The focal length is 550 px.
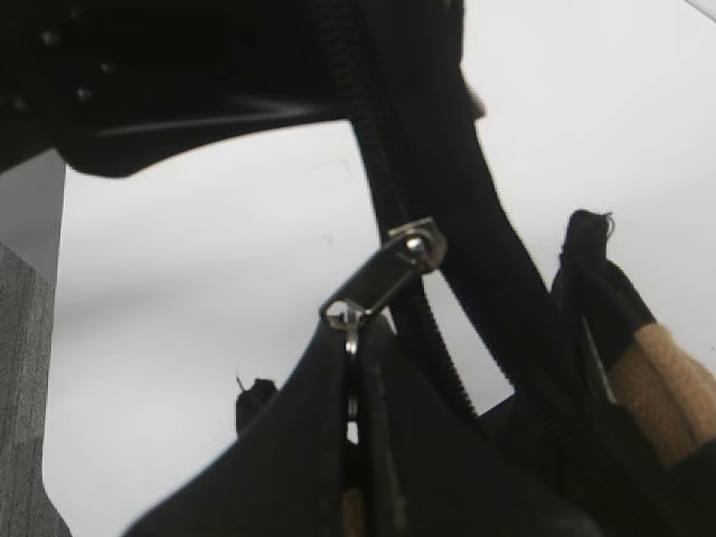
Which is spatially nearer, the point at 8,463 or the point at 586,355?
the point at 586,355

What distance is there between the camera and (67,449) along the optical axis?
13.36 inches

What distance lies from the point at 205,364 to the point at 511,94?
0.970 feet

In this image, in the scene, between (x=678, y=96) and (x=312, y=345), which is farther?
(x=678, y=96)

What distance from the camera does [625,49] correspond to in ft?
1.371

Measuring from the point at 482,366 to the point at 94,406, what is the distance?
0.244 metres

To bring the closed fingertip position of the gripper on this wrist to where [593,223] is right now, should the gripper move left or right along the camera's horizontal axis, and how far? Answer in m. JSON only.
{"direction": "right", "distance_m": 0.059}

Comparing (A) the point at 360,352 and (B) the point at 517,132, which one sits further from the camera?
(B) the point at 517,132

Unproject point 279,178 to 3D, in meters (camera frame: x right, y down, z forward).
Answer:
(-0.064, -0.055, 0.430)

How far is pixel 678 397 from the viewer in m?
0.115

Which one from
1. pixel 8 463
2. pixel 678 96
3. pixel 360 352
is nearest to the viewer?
pixel 360 352

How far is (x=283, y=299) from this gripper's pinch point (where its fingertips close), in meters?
0.248

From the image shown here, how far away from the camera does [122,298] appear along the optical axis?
1.307 feet

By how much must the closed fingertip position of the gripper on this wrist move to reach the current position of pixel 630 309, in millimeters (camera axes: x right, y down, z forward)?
(63, -11, 6)

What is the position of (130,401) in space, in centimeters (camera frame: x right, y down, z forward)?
(-14.5, 9.6, 34.8)

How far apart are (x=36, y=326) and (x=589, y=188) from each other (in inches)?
53.34

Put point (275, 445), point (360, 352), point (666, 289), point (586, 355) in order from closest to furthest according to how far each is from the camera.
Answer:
point (275, 445) → point (360, 352) → point (586, 355) → point (666, 289)

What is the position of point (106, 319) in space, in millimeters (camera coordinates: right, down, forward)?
(-179, 50, 390)

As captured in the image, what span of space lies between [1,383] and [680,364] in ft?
4.774

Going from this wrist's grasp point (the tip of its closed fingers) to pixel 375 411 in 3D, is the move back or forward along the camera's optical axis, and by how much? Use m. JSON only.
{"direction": "back", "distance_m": 0.038}

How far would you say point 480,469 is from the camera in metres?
0.067

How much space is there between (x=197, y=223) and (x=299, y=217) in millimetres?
83

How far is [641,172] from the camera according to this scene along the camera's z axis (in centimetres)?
35.1

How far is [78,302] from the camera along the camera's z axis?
0.405m

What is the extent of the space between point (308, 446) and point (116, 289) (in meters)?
0.374

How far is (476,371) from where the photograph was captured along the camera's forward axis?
0.991 ft

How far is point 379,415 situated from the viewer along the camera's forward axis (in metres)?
0.081
